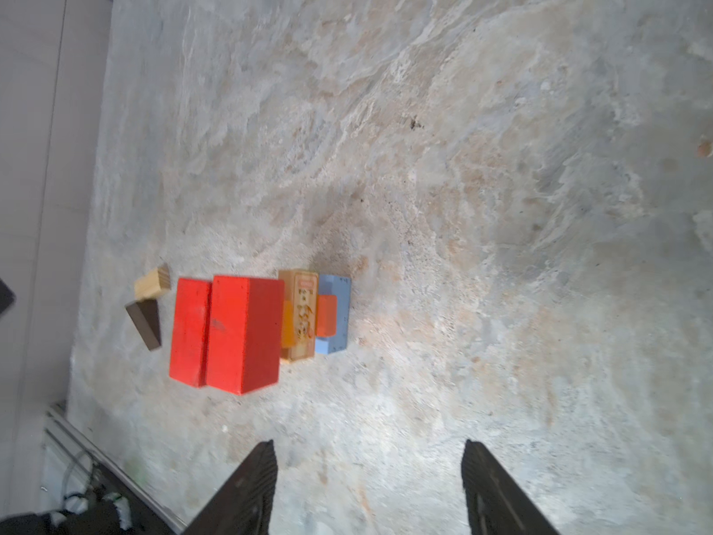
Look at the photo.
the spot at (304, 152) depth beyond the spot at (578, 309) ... 129 mm
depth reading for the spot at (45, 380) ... 569 mm
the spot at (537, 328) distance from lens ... 192 mm
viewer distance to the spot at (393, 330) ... 243 mm
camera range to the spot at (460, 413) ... 210 mm
